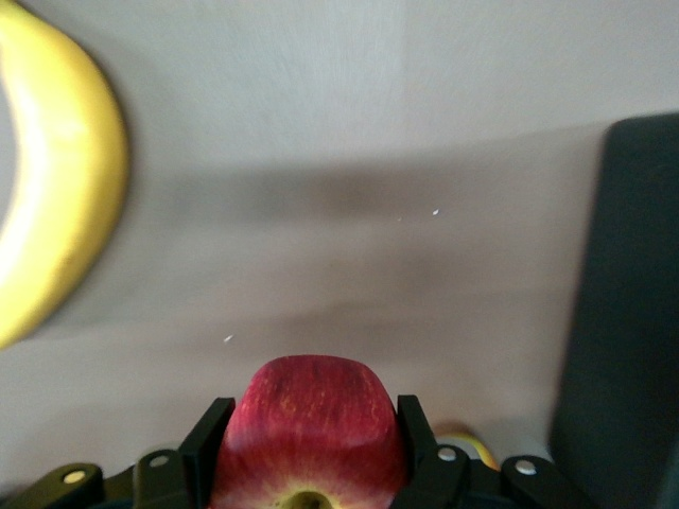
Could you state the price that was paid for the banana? The price of the banana cannot be determined from the photo.
Estimate the true distance between the apple near (x=307, y=429) and point (x=199, y=39). In cm, please. Leave out the unit. 18.0
How far from the camera would you say point (x=267, y=84) is (cm)? Leave out the unit. 20.0
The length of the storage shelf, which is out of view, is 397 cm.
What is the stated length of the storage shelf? 397 cm.
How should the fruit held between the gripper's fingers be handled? It should be held with gentle, even pressure so that it is neither bruised nor dropped.
Guess how far the apple near (x=307, y=429) is from the lens. In cm, please. Leave out the unit. 11.9
Which object, point (x=514, y=411) or point (x=61, y=119), has more distance to the camera? point (x=514, y=411)
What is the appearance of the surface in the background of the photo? It is a plain, pale greyish surface with soft shadows and a few tiny white specks.
